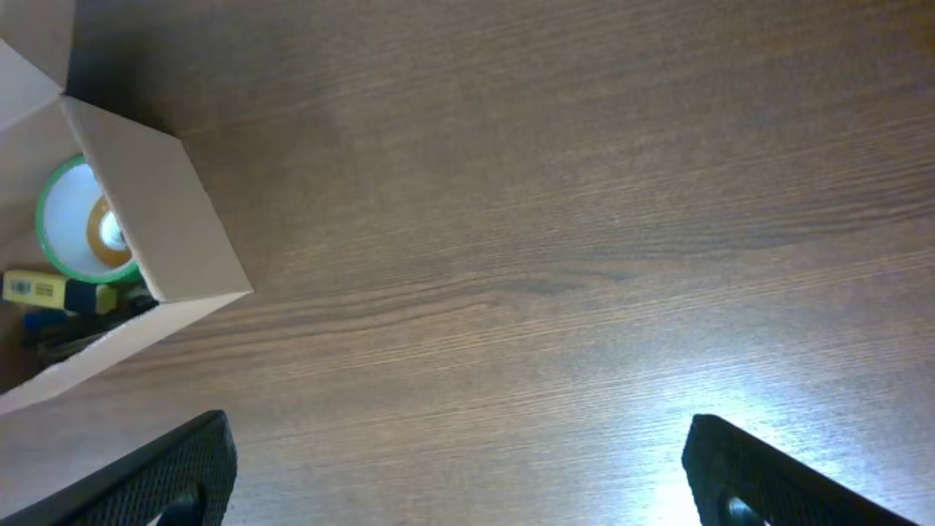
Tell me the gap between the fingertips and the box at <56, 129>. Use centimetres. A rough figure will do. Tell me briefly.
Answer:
Approximately 35 cm.
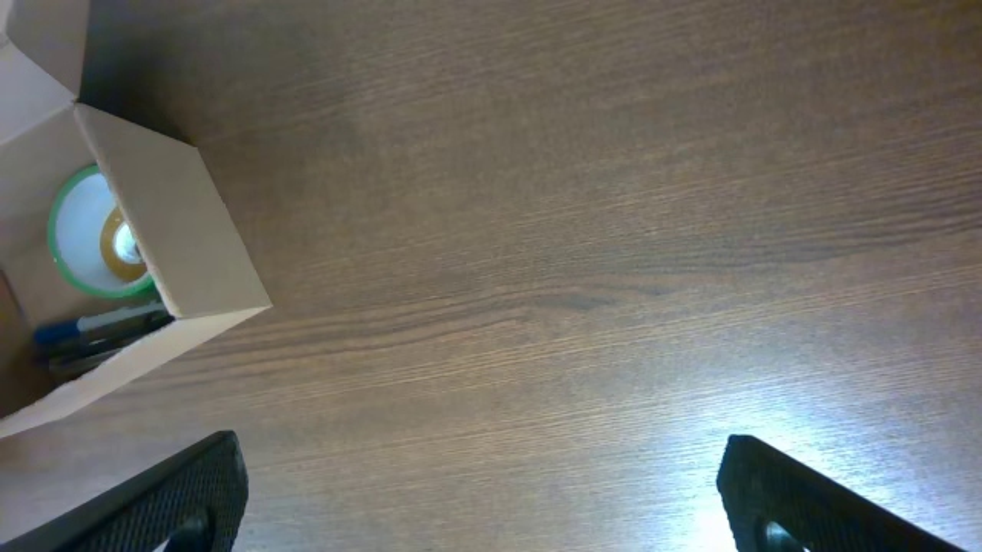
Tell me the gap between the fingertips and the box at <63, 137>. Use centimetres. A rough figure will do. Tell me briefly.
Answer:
Approximately 35 cm.
